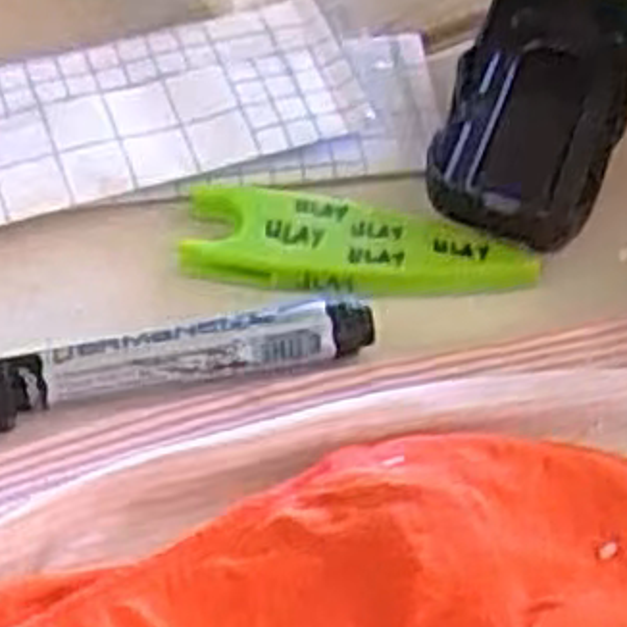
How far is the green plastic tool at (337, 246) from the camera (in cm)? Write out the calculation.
Opposite edges: (180, 241), (531, 284)
Actual span across the line of sight ~ 10.6 cm
Apparent span = sqrt((531 - 180)**2 + (284 - 241)**2) = 354 px
Focal length ~ 1290 px
Distance = focal length * actual span / apparent span = 1290 * 10.6 / 354 = 38.6 cm
